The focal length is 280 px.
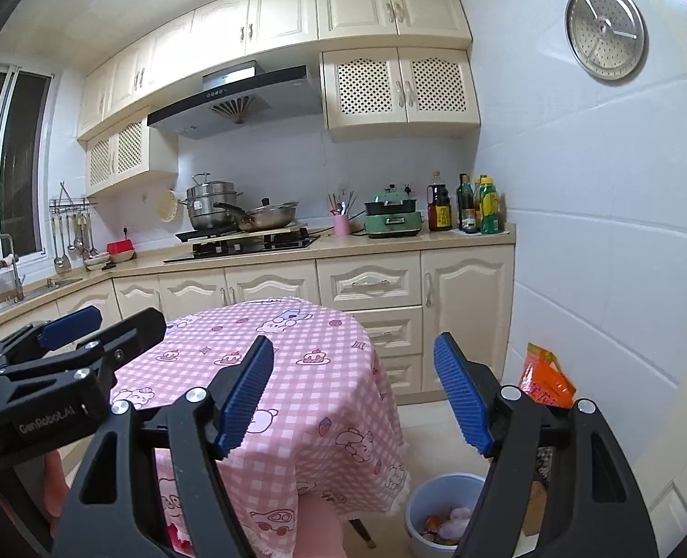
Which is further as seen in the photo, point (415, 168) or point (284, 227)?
point (415, 168)

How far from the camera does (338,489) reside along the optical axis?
1.377 feet

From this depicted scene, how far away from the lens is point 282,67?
3.924ft

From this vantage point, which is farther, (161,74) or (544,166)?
(161,74)

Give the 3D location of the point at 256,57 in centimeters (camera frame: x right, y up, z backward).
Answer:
(-44.8, 109.3, -104.5)

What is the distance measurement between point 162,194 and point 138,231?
395 mm

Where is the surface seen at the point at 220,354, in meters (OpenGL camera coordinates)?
(-0.229, -0.142, -0.481)

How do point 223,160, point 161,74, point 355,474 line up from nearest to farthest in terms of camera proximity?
point 355,474, point 161,74, point 223,160

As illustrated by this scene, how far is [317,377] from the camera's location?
1.299 ft

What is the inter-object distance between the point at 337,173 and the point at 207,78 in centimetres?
94.0

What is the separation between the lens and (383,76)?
1.108 m

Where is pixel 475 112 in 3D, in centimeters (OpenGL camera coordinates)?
(64.6, 81.6, -111.3)

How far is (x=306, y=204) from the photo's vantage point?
159.3cm

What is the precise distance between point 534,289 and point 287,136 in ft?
4.943

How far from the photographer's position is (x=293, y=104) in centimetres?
130.2

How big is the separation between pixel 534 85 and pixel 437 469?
1424 mm

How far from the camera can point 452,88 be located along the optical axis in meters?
1.093

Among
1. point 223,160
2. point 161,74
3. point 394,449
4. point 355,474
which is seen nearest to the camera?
point 355,474

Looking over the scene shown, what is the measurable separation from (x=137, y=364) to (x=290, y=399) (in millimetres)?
345

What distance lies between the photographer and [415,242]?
1.050m

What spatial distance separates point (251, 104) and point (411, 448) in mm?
1804

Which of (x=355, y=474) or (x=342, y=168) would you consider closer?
(x=355, y=474)

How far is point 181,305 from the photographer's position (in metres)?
1.203
